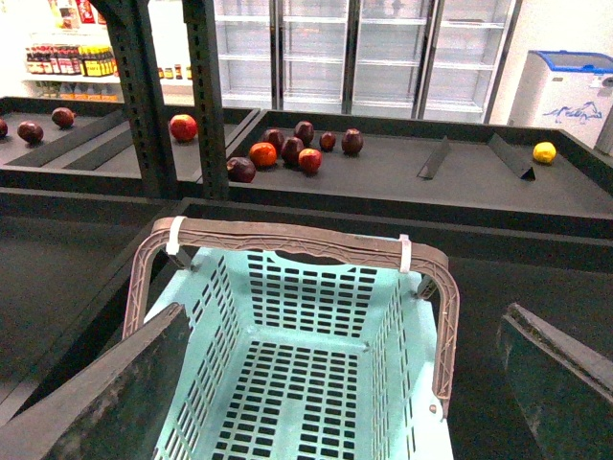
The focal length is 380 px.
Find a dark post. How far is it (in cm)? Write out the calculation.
Pixel: (212, 90)
Endpoints: (194, 100), (220, 98)
Apparent size = sqrt((220 - 194)^2 + (100 - 98)^2) = 26 px
True size: about 5.2 cm
Depth = focal length * true size / apparent size = 380 * 5.2 / 26 = 76.0 cm
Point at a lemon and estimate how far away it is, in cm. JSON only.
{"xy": [543, 153], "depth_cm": 132.6}
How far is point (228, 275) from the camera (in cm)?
55.8
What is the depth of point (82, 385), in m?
0.068
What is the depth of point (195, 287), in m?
0.457
